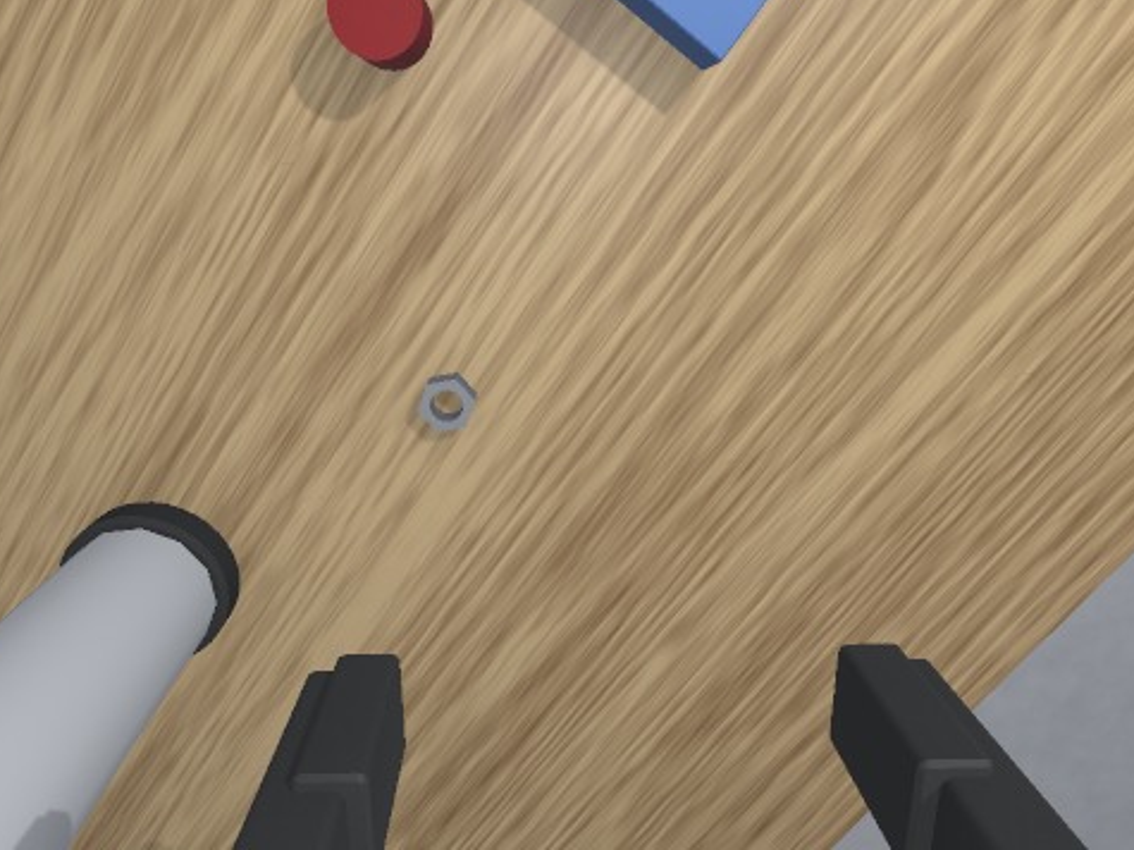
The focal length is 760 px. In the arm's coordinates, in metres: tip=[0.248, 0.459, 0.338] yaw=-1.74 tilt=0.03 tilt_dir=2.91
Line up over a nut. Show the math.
Nut: at (440, 416)
Spot straight below the gripper: (546, 282)
Gap right in the picture ≈ -0.054 m
Gap up in the picture ≈ -0.067 m
Picture right, in the arm's axes = (cos(yaw), sin(yaw)) = (cos(-1.74), sin(-1.74)) = (-0.168, -0.986)
Picture up, in the arm's axes = (-sin(yaw), cos(yaw)) = (0.986, -0.168)
Move = gap right × picture right + gap up × picture up = -0.054 × (-0.168, -0.986) + (-0.067) × (0.986, -0.168) = (-0.057, 0.065) m
Goal = tip + move = (0.248, 0.459) + (-0.057, 0.065) = (0.191, 0.524) m
Distance to move = √((-0.057)² + 0.065²) = 0.086 m
Lined up before moving (within 0.02 m)? 0.086 ≥ 0.02, so no
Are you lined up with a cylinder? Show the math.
Cylinder: at (380, 13)
Spot straight below the gripper: (546, 282)
Gap right in the picture ≈ -0.067 m
Gap up in the picture ≈ 0.115 m
Picture right, in the arm's axes = (cos(yaw), sin(yaw)) = (cos(-1.74), sin(-1.74)) = (-0.168, -0.986)
Picture up, in the arm's axes = (-sin(yaw), cos(yaw)) = (0.986, -0.168)
Move = gap right × picture right + gap up × picture up = -0.067 × (-0.168, -0.986) + 0.115 × (0.986, -0.168) = (0.125, 0.047) m
Goal = tip + move = (0.248, 0.459) + (0.125, 0.047) = (0.373, 0.506) m
Distance to move = √(0.125² + 0.047²) = 0.134 m
Lined up (within 0.02 m)? 0.134 ≥ 0.02, so no
